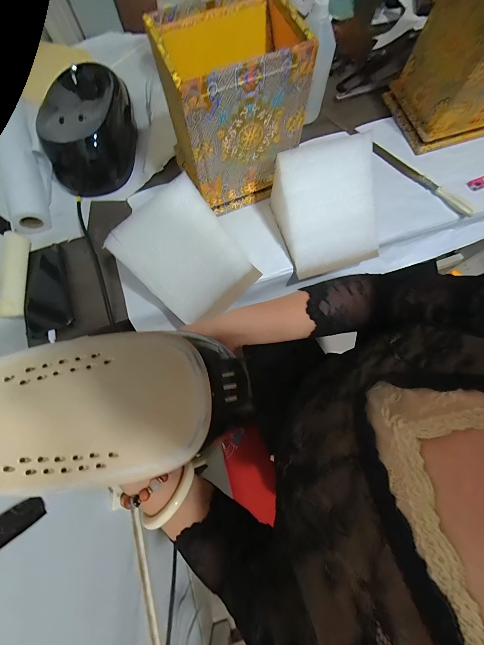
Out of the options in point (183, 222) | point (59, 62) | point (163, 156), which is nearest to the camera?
point (183, 222)

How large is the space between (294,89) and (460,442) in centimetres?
44.3

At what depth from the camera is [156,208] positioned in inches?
15.91

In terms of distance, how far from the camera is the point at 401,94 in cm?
54.0

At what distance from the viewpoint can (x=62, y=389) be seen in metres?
0.19

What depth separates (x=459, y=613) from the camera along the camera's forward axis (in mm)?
133

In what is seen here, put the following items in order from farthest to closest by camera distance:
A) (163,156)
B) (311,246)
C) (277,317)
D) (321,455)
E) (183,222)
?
(163,156), (311,246), (183,222), (277,317), (321,455)

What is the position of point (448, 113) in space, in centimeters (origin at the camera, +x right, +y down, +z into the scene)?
(37.3, -37.9, 48.4)

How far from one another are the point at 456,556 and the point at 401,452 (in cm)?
6.3

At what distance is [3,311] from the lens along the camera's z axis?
1.461ft

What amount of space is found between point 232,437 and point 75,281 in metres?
0.49

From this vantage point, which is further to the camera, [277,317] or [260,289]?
[260,289]

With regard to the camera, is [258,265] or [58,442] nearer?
[58,442]

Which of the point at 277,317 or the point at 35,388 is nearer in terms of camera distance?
the point at 35,388

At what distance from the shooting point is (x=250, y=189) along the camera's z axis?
0.50 m

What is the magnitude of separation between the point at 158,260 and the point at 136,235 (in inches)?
1.88

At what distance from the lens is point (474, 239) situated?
0.57m

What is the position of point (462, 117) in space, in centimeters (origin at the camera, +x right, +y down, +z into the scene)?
(41.3, -38.5, 50.2)

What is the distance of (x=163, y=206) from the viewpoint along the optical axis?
1.331 feet

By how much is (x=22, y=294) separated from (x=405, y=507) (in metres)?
0.59

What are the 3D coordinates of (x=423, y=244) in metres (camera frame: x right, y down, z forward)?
(0.369, -0.160, 0.545)

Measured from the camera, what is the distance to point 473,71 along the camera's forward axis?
432mm

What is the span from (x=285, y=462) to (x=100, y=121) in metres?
0.63
